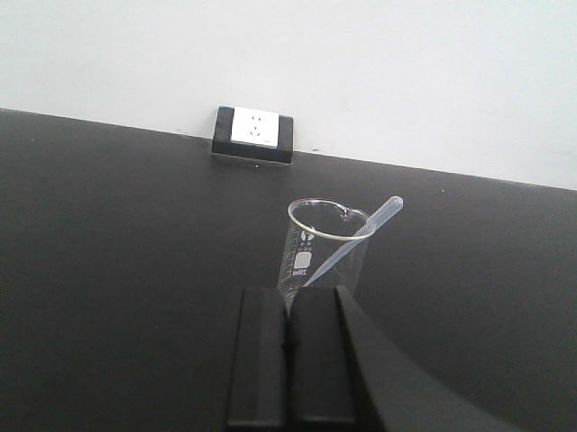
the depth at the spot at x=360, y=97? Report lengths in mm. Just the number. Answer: 865
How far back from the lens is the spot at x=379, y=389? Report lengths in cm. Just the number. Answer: 7.4
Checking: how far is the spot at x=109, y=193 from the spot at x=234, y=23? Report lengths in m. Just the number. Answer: 0.407
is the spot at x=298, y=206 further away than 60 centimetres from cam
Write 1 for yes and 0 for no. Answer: 0
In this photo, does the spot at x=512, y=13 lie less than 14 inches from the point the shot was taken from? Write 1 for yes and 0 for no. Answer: 0
